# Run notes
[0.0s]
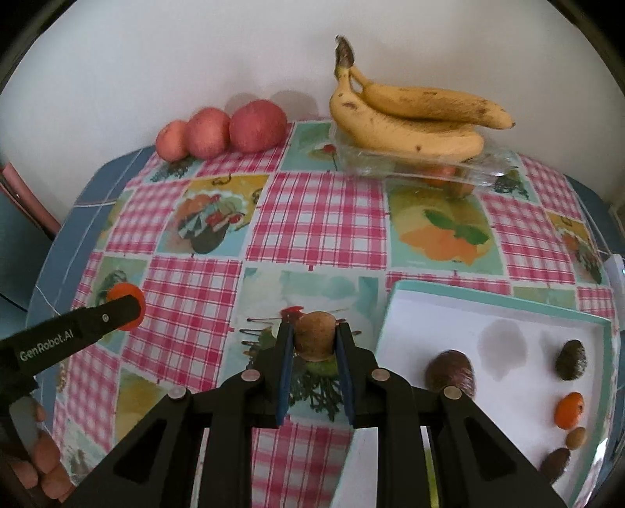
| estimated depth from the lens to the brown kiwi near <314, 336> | 11 cm. |
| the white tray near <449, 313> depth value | 16 cm. |
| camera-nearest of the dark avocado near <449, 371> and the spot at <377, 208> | The dark avocado near <449, 371>. |
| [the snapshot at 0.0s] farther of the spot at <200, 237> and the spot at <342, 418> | The spot at <200, 237>. |
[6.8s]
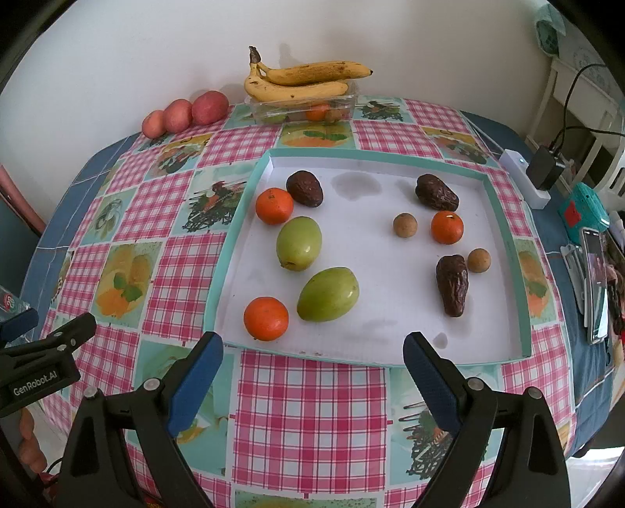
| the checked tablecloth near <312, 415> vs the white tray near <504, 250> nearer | The checked tablecloth. |
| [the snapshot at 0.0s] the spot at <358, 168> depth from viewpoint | 21 cm. |
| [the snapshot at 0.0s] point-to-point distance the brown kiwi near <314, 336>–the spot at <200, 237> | 18 cm. |
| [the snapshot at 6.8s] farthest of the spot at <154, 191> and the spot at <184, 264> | The spot at <154, 191>. |
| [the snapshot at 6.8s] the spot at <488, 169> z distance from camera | 27 cm. |
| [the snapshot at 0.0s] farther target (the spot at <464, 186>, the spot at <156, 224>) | The spot at <156, 224>. |
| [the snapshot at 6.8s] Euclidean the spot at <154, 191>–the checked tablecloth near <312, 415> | 38 cm. |
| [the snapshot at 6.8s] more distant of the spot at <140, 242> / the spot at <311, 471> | The spot at <140, 242>. |
